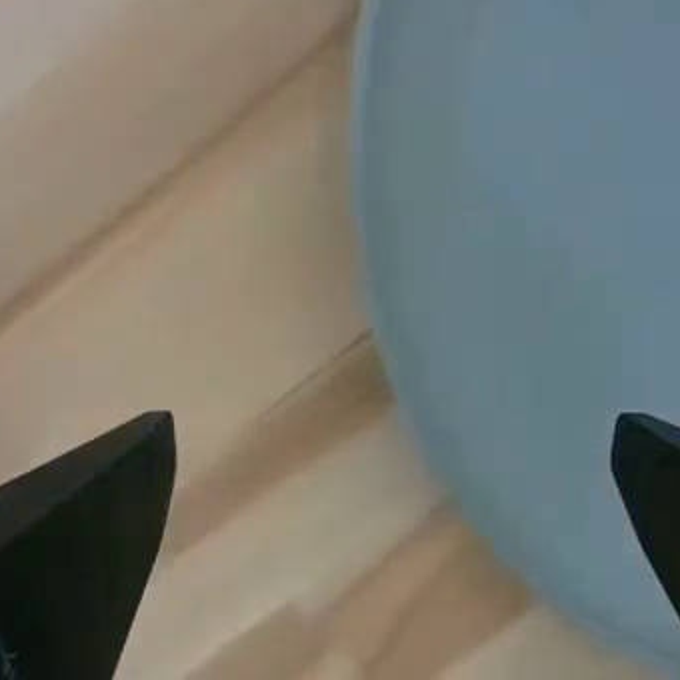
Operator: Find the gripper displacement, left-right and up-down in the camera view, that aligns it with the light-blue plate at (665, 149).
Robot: Right by 6 cm, up by 4 cm.
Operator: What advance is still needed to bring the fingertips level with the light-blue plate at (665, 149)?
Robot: Approx. 5 cm.
